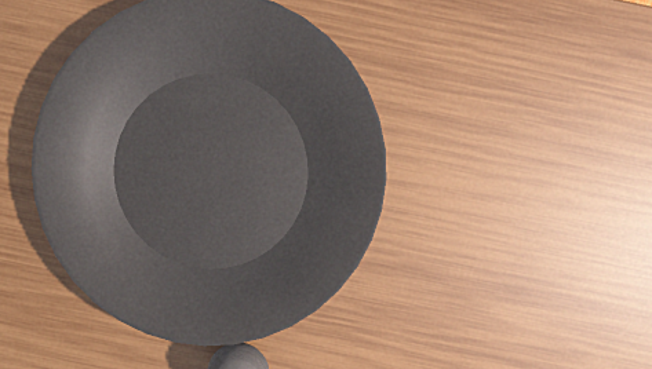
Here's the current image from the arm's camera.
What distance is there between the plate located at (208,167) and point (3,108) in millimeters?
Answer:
Approximately 147 mm.
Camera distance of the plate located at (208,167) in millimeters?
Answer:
Approximately 406 mm.
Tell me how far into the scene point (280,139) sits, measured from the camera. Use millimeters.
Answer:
Approximately 410 mm.
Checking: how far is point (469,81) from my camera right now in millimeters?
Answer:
Approximately 426 mm.
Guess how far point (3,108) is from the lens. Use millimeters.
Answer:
Approximately 392 mm.
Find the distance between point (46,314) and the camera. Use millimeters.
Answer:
Approximately 402 mm.
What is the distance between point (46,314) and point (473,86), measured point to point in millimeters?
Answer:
Approximately 338 mm.
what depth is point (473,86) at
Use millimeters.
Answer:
Approximately 427 mm.
